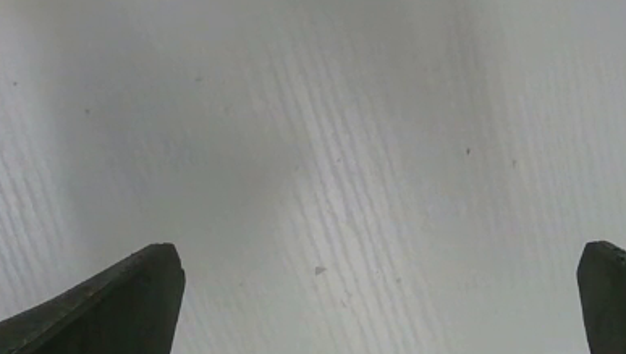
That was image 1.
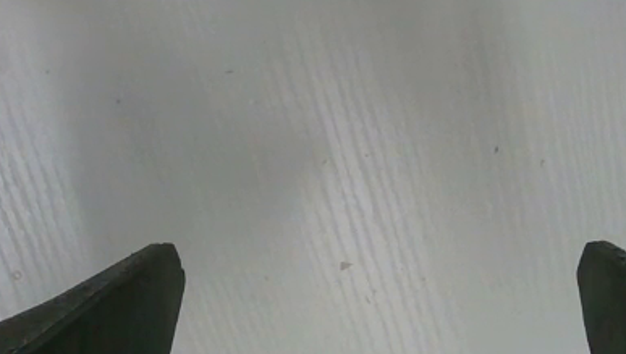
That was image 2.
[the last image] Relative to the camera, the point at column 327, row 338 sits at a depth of 24.6 centimeters.
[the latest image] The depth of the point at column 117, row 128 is 21.7 centimeters.
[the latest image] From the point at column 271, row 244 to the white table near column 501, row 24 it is 11.2 centimeters.
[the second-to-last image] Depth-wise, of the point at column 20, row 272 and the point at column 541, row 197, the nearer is the point at column 20, row 272.
